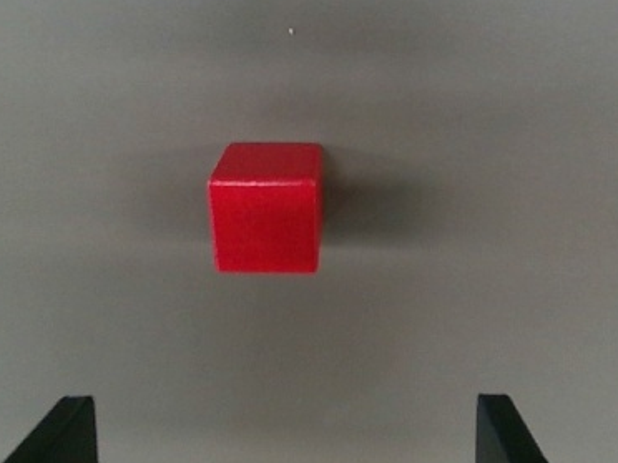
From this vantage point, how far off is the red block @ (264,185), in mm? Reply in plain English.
The depth of the red block @ (264,185) is 289 millimeters.
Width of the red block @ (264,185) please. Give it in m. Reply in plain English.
A grasp on the red block @ (264,185) requires a jaw opening of about 0.050 meters.
